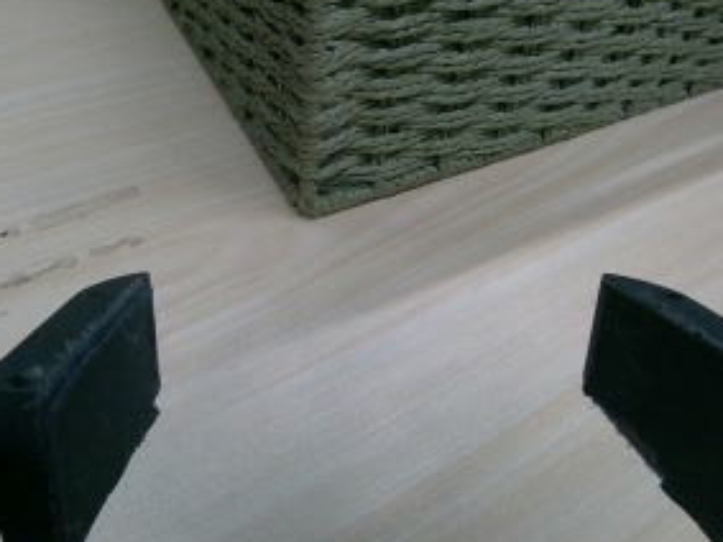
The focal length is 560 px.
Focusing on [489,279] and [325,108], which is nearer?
[325,108]

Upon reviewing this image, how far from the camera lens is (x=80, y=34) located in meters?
0.281

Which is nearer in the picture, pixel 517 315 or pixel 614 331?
pixel 614 331

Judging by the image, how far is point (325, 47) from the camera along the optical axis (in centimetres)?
16.7

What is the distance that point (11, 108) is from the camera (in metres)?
0.240

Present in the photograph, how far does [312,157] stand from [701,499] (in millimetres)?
148

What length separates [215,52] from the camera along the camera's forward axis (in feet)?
0.814

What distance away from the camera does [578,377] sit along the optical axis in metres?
0.185

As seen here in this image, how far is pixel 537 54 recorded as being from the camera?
0.216m

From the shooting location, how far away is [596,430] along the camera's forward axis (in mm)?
174

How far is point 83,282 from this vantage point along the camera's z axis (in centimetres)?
18.8

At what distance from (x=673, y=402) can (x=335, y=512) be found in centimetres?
9.6

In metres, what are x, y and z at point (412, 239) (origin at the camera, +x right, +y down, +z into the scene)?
(0.019, -0.012, 0.215)

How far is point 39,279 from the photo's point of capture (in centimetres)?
18.6

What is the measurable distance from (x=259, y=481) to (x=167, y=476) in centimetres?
2.6

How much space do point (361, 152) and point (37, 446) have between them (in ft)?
0.518

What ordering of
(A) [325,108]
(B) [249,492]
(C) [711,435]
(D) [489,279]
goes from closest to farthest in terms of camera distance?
1. (C) [711,435]
2. (B) [249,492]
3. (A) [325,108]
4. (D) [489,279]

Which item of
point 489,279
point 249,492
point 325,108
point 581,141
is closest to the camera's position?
point 249,492

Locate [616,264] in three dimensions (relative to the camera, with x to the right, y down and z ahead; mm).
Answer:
(97, -2, 217)

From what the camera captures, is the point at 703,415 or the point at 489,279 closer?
the point at 703,415

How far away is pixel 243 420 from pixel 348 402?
3.2 centimetres

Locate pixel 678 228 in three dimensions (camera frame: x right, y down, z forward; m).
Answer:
(0.128, -0.017, 0.232)

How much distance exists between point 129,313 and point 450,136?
16.5 centimetres
